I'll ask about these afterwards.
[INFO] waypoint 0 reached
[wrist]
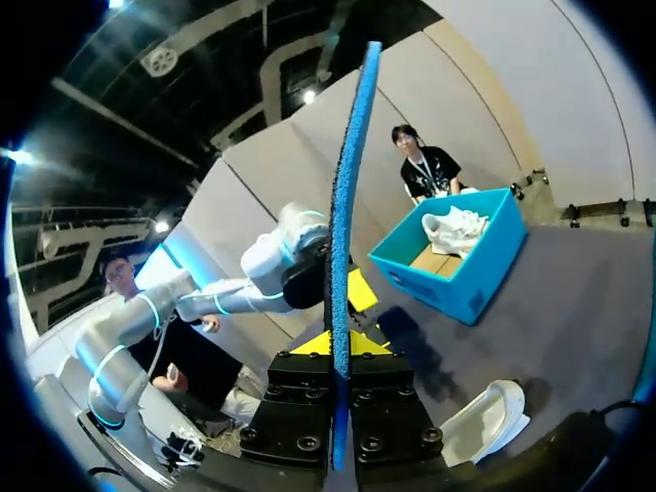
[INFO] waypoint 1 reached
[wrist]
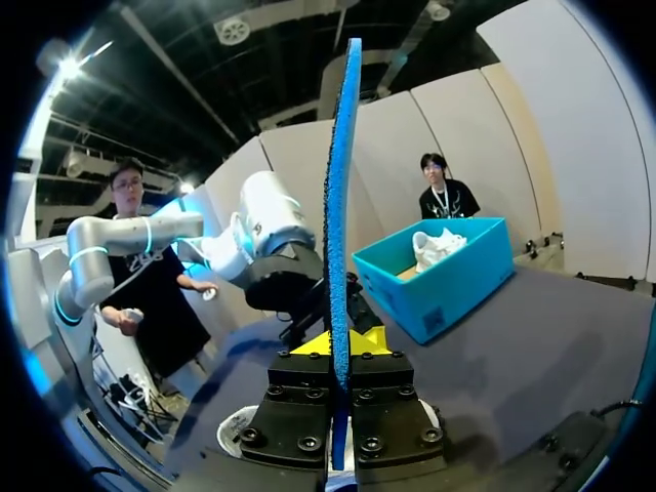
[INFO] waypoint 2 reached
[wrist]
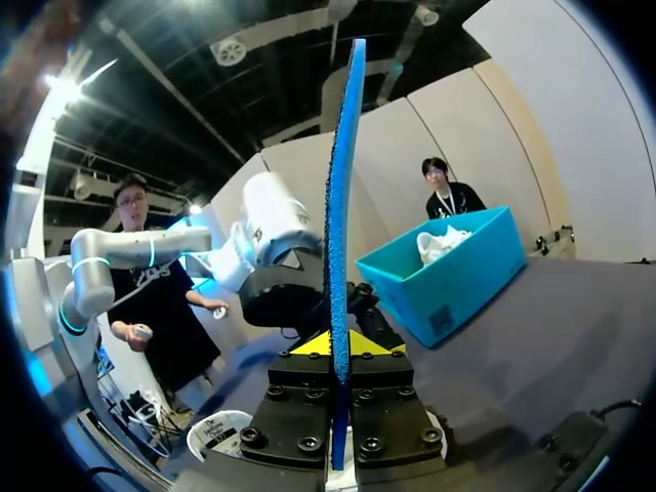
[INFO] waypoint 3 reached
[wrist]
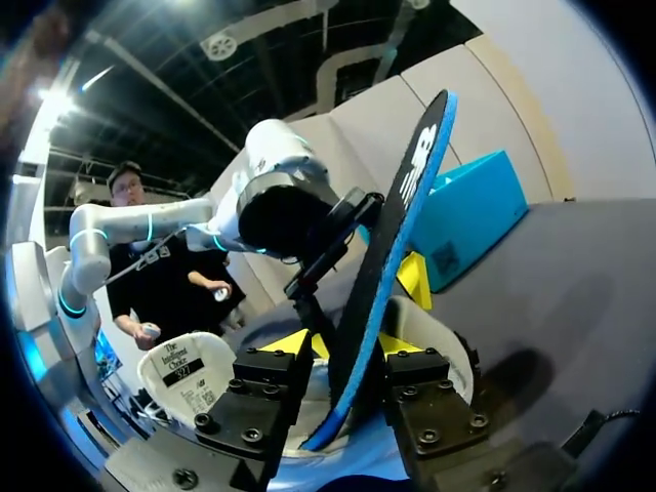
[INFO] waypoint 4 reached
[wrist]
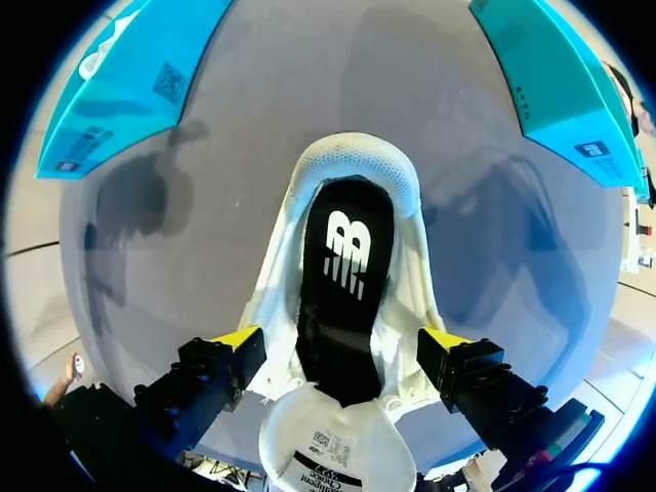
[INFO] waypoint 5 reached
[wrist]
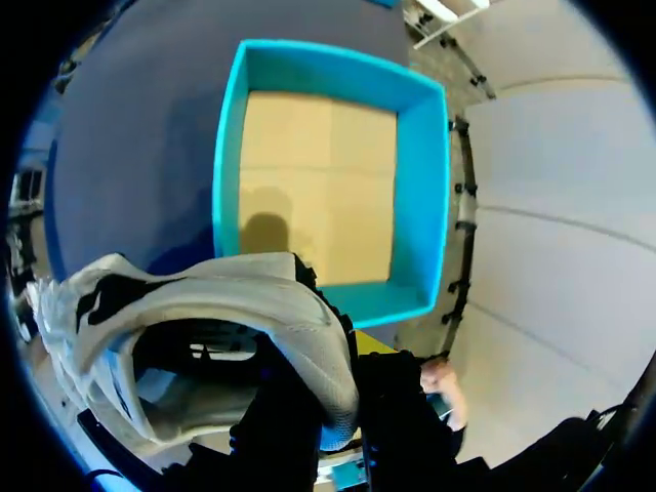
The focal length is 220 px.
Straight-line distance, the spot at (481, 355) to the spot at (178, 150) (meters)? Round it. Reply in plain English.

It comes to 2.2 m.

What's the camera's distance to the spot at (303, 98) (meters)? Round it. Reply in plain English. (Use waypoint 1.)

4.3 m or so.

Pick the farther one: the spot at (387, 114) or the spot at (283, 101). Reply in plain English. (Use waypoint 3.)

The spot at (283, 101) is further.

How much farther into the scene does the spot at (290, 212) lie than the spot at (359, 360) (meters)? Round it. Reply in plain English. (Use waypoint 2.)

Roughly 0.2 m.

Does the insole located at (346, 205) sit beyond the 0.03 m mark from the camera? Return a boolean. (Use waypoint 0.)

true

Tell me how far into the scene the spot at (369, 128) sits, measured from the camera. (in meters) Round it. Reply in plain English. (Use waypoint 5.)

The spot at (369, 128) sits about 0.4 m away.

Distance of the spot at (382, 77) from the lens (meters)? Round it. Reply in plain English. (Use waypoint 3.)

Roughly 3.9 m from the viewpoint.

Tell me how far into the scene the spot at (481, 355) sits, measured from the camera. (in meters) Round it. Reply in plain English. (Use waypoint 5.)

The camera is 1.4 m from the spot at (481, 355).

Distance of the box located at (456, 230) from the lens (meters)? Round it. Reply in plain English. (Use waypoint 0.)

The camera is 0.5 m from the box located at (456, 230).

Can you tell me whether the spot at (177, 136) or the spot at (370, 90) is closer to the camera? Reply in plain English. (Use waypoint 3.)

Should be the spot at (370, 90).

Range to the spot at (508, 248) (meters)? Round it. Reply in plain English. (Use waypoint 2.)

I'd say 0.3 m.

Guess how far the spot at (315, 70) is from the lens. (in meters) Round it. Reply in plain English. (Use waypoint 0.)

Maybe 3.7 m.

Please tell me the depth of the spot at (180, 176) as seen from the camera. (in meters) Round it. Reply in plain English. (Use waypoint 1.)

The spot at (180, 176) sits about 4.6 m away.

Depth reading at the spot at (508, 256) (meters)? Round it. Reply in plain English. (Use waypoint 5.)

1.2 m, roughly.

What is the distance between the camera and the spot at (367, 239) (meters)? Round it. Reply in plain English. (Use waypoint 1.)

Close to 1.9 m.

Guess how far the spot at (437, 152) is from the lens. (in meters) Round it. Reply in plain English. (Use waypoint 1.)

That's 1.7 m.

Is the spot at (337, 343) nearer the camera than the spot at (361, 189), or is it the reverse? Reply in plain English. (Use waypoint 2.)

the spot at (337, 343)

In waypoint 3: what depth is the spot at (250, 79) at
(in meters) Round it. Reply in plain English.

It's about 3.1 m away.

